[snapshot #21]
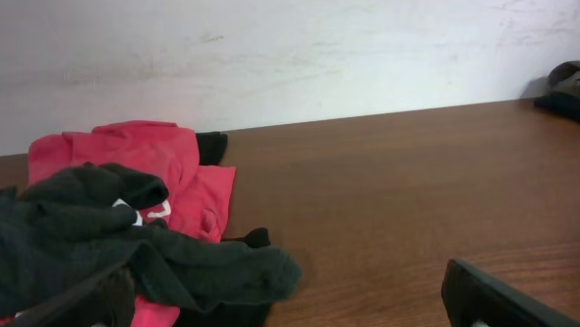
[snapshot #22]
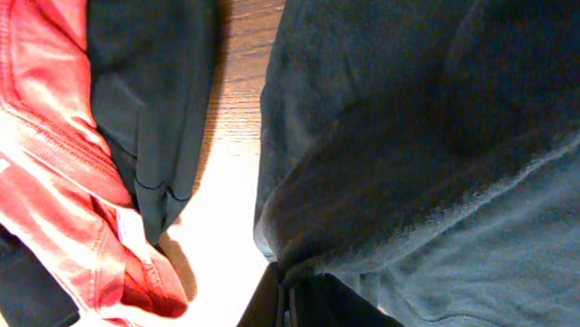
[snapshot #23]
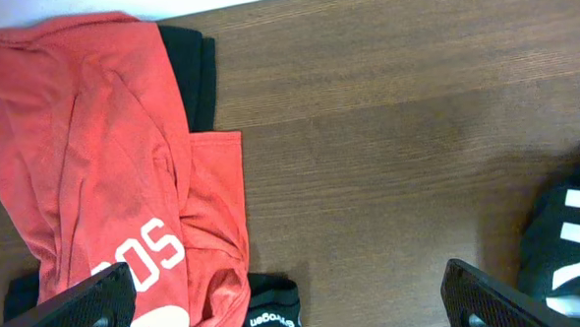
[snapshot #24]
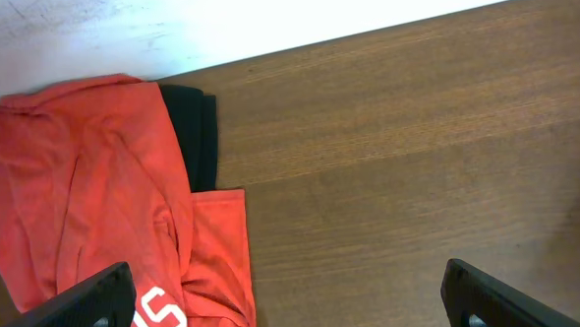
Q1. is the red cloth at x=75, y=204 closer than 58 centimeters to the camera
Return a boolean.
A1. True

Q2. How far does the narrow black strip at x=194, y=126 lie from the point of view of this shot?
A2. About 35.9 centimeters.

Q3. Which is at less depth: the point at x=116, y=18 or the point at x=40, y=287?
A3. Looks like the point at x=116, y=18.

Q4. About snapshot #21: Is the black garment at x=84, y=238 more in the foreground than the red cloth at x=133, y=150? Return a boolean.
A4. True

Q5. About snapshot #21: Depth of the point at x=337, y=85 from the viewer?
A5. Its depth is about 60.4 centimeters.

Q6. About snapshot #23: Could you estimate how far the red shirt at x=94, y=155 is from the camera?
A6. Roughly 34.1 centimeters from the viewpoint.

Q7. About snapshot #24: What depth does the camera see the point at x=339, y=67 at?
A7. 36.4 centimeters or so.

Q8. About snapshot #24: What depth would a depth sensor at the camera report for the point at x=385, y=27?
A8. Somewhere near 36.7 centimeters.

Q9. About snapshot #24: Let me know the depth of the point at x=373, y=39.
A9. Maybe 36.6 centimeters.

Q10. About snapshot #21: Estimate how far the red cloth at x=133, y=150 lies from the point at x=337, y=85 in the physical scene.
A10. Somewhere around 37.6 centimeters.

